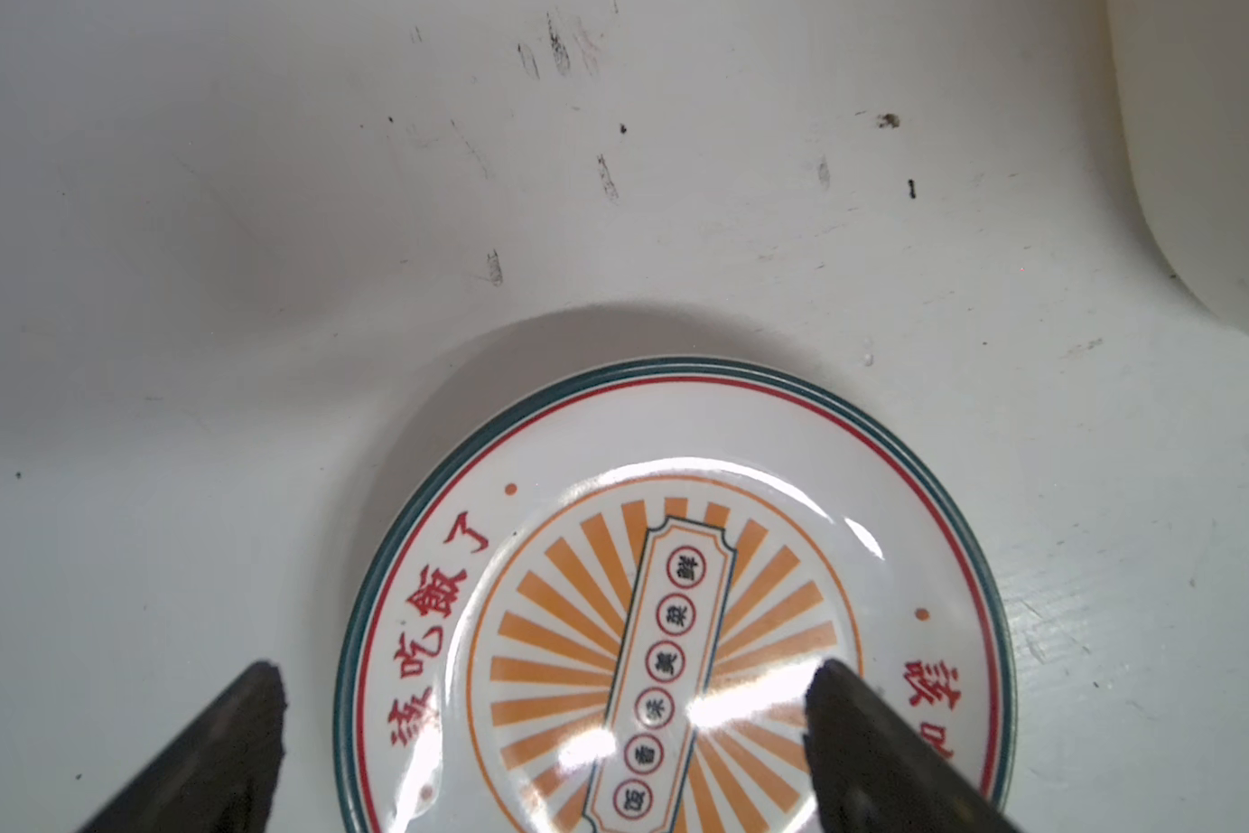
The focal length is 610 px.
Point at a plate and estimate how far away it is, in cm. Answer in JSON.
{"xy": [683, 532], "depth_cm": 17.1}
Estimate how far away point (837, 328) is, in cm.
17.8
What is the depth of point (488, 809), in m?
0.168
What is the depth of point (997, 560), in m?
0.181
